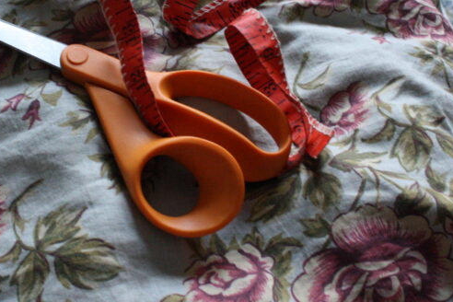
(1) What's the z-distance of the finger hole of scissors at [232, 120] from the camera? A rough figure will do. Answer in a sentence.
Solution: I'd say 49 cm.
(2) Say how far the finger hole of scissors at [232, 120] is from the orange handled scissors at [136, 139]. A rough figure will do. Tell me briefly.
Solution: Straight line: 5 cm.
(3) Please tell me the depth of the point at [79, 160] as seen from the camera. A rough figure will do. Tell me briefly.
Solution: Depth: 47 cm.
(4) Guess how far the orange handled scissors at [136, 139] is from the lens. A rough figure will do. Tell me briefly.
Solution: Roughly 47 cm.
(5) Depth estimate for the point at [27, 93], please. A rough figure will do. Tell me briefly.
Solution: Around 50 cm.
